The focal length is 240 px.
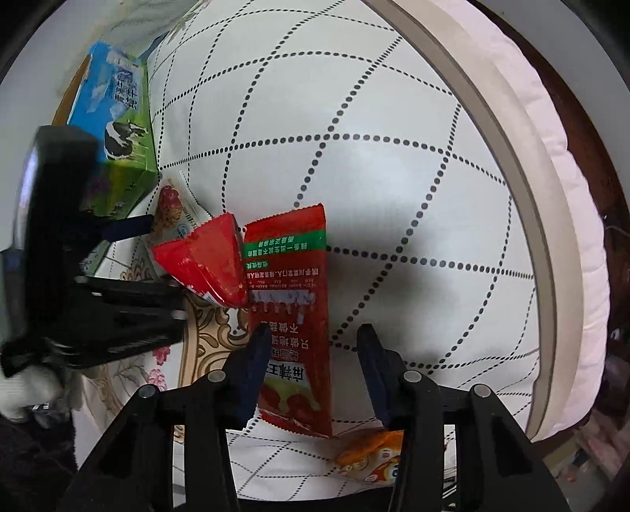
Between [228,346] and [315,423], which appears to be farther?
[228,346]

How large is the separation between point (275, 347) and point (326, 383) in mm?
36

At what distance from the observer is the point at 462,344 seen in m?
0.110

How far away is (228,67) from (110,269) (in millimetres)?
285

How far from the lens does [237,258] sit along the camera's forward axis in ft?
0.445

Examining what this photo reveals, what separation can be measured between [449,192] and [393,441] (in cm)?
17.4

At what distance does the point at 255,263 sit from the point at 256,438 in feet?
0.501

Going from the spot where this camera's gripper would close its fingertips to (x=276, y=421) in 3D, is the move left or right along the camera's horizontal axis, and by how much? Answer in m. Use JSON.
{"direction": "left", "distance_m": 0.026}

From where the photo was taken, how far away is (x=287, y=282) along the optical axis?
12.5 cm

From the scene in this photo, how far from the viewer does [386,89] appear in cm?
9.9

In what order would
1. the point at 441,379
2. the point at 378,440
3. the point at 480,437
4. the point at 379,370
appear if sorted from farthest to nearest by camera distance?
the point at 378,440, the point at 441,379, the point at 379,370, the point at 480,437

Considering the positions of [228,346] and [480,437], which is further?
[228,346]

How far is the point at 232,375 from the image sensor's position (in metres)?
0.075

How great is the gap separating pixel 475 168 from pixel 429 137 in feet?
0.105

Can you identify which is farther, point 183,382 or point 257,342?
point 183,382

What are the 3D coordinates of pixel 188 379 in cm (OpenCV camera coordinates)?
(-10.1, 9.1, 16.2)

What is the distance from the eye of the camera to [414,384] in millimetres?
69

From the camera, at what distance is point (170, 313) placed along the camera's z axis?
0.158 m

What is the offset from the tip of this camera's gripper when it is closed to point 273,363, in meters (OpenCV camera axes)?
(-0.025, 0.021, 0.005)

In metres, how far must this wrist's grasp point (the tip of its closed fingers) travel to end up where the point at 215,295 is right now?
0.063

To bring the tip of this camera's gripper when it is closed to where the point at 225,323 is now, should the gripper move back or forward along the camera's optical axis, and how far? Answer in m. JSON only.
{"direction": "forward", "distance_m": 0.031}

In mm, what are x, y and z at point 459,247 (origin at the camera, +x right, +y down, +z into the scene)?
(71, -9, 103)

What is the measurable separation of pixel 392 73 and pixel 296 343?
161 millimetres

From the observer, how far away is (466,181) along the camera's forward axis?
10.3 cm

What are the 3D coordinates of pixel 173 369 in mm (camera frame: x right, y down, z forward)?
(-120, 89, 171)

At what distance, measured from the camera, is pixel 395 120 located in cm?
9.9

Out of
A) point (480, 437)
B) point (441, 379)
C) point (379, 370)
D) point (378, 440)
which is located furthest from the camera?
point (378, 440)
